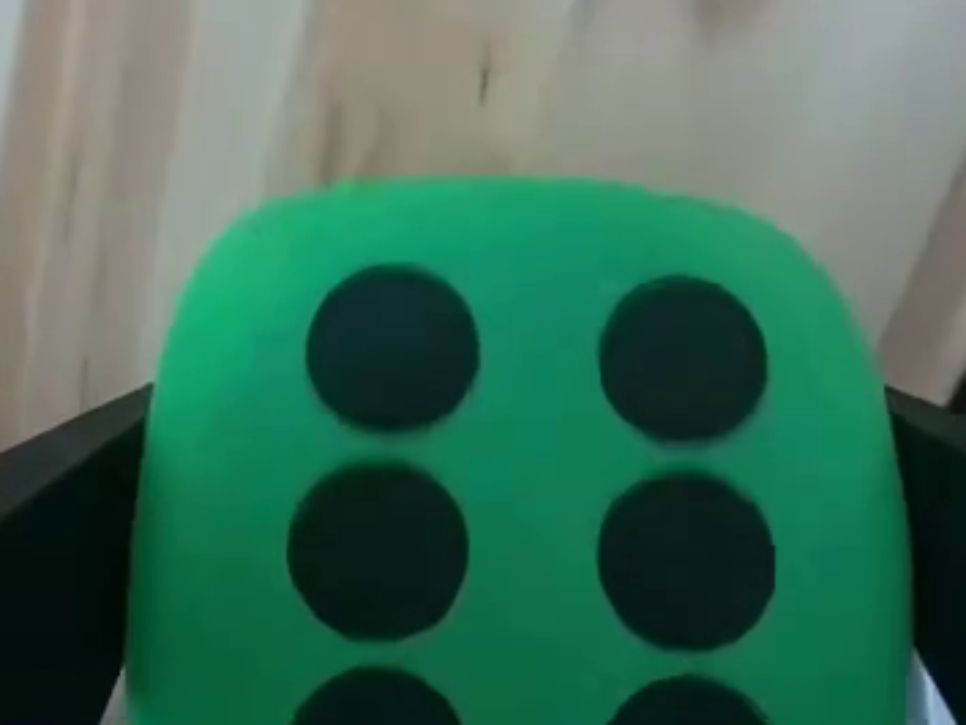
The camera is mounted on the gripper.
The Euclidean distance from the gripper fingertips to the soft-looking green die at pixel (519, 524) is 1.1 inches.
